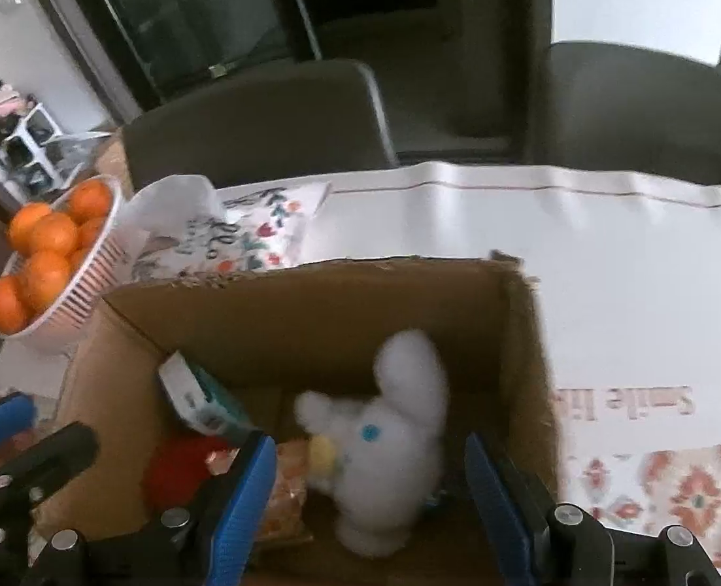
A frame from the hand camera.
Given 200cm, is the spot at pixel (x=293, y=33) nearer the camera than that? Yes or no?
yes
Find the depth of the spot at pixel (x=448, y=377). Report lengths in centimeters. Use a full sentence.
The camera is separated from the spot at pixel (x=448, y=377) by 23.5cm.
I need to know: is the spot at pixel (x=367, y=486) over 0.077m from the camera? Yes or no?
yes
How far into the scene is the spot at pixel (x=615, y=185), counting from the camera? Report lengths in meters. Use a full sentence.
The camera sees the spot at pixel (x=615, y=185) at a depth of 0.356m.
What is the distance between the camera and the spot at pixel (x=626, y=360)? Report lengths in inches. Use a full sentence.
Looking through the camera, the spot at pixel (x=626, y=360) is about 10.3in away.
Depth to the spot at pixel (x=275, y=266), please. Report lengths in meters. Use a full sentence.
In this image, the depth of the spot at pixel (x=275, y=266) is roughly 0.329m.
